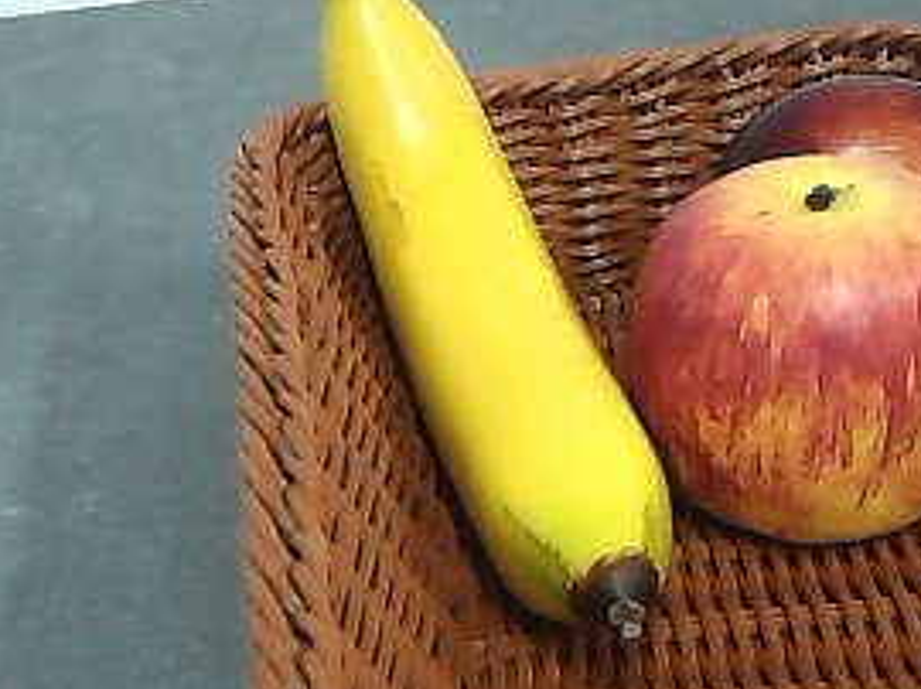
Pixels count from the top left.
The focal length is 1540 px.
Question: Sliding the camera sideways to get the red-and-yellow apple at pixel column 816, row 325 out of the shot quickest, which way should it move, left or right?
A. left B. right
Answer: A

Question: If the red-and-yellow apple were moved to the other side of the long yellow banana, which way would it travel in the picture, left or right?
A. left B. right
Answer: A

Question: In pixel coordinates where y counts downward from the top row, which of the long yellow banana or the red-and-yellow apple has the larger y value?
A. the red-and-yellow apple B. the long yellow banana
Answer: B

